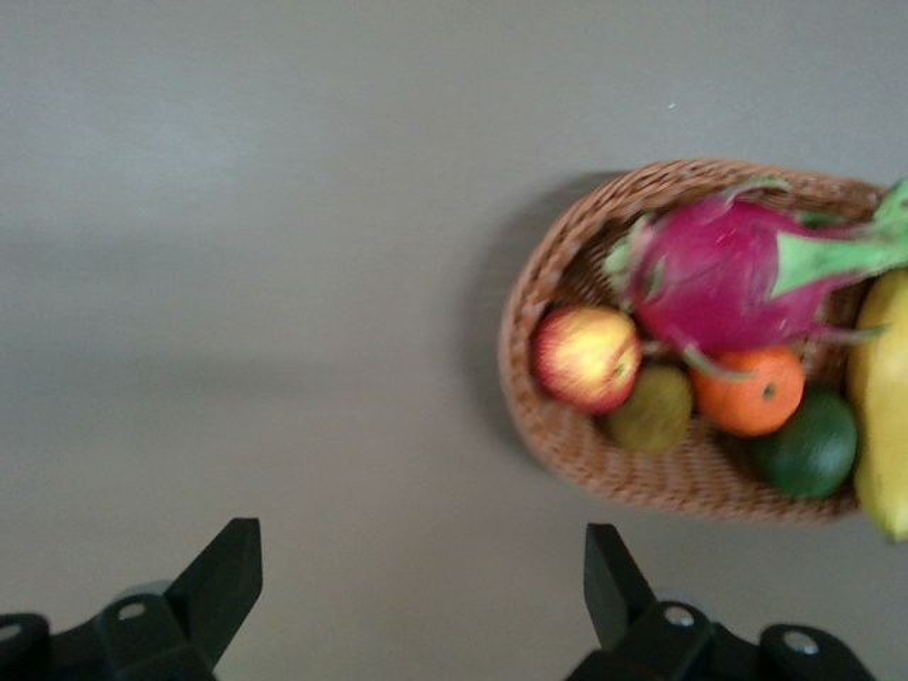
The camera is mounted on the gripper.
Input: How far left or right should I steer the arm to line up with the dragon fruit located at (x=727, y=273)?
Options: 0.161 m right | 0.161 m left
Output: 0.161 m right
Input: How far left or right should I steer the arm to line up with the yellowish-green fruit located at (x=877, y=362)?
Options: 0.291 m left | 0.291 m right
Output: 0.291 m right
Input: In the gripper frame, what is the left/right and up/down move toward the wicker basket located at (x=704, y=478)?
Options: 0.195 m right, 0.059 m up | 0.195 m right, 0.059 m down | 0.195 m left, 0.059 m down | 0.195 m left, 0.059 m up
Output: 0.195 m right, 0.059 m down
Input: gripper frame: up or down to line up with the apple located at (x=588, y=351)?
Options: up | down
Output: up
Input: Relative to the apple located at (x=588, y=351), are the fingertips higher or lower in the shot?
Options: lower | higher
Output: lower
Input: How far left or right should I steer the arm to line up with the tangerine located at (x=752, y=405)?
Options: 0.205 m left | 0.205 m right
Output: 0.205 m right
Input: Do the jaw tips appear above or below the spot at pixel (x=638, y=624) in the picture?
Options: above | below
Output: above
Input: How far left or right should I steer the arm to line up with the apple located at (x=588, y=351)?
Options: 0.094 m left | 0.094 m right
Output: 0.094 m right
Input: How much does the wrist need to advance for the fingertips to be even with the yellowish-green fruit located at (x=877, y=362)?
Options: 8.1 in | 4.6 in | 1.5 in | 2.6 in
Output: 8.1 in
